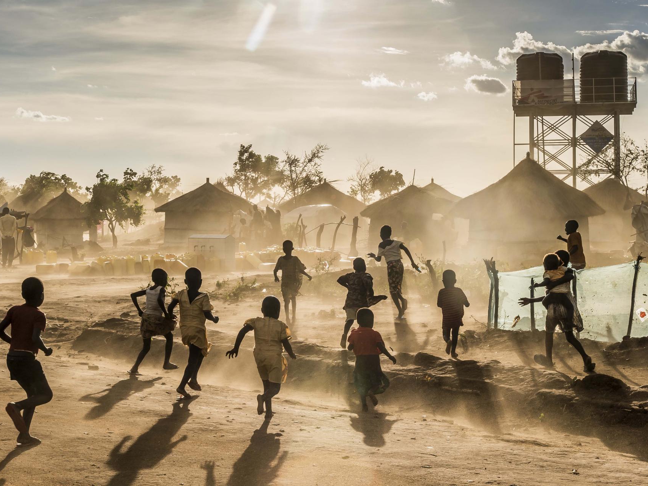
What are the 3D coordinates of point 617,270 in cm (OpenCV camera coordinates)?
(425, 40, 937)

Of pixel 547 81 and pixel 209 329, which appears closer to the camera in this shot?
pixel 209 329

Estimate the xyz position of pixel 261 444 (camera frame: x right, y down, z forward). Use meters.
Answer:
(-0.55, 1.76, 5.62)

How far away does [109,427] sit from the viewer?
19.2ft

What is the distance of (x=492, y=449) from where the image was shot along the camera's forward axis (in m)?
5.77

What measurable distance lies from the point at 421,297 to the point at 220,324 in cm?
512

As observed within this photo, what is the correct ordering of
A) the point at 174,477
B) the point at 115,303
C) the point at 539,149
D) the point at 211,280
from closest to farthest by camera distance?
the point at 174,477
the point at 115,303
the point at 211,280
the point at 539,149

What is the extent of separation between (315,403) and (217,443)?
8.60 ft

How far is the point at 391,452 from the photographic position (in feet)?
18.2

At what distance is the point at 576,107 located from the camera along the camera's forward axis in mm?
39246

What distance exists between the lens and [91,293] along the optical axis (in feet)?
53.3

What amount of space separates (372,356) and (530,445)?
194cm

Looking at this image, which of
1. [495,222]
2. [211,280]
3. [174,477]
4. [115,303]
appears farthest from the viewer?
[495,222]

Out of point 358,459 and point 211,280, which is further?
point 211,280

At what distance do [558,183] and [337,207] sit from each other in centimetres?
2333

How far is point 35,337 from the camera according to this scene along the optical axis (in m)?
5.60

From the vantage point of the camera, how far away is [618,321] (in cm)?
950

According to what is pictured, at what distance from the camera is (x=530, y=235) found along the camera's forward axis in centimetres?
2546

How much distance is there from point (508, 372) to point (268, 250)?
17.8 meters

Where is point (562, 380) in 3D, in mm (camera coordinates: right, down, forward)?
(2814, 1620, 7637)

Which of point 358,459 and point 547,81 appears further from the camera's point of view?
point 547,81

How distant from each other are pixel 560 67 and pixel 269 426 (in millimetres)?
39279

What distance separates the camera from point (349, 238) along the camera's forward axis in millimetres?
45926
